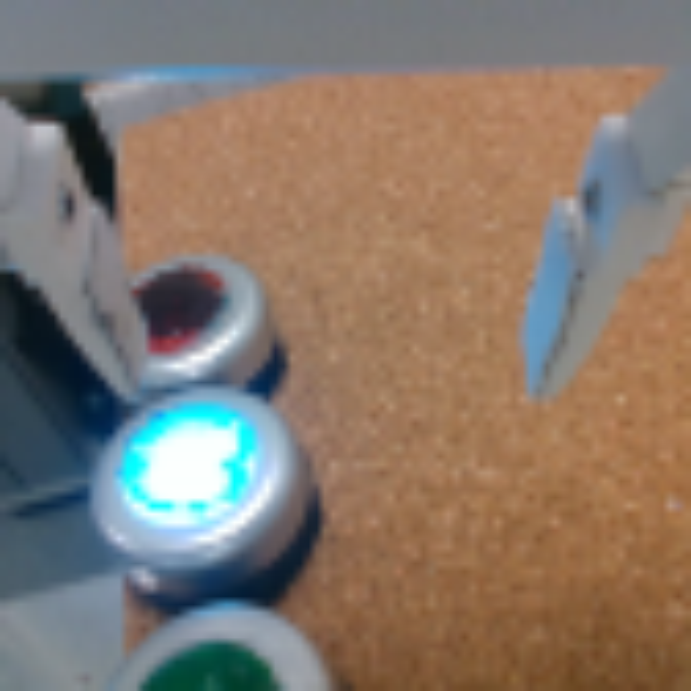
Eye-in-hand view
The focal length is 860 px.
Operator: Can you tell if the point at (324, 538) is closer to the camera than the point at (300, 300)? True or false?
Robot: True.
Operator: Need depth of the point at (250, 382) from the camera. Give it in centimetres. Answer in a sentence.
Robot: The z-distance from the camera to the point at (250, 382) is 32.4 cm.
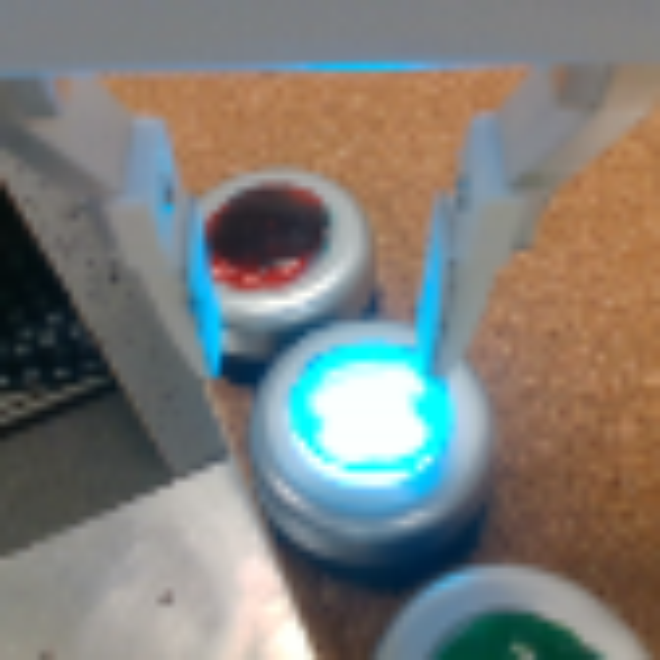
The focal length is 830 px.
Operator: Can you tell if the point at (593, 483) is closer to the camera than the point at (129, 318)? True or false?
Robot: True.
Operator: Need depth of the point at (585, 231) from the camera. Give it in centimetres. Answer in a sentence.
Robot: The z-distance from the camera to the point at (585, 231) is 30.2 cm.
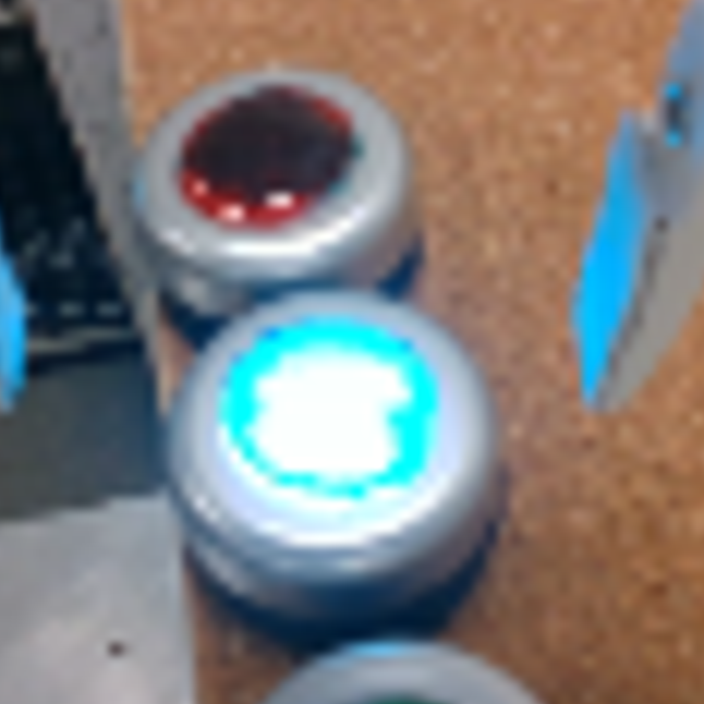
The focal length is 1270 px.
Operator: Can you tell if the point at (18, 212) is closer to the camera than the point at (236, 685)? True or false?
Robot: False.
Operator: Need depth of the point at (406, 564) from the camera. Give it in centimetres. Answer in a sentence.
Robot: The z-distance from the camera to the point at (406, 564) is 24.3 cm.
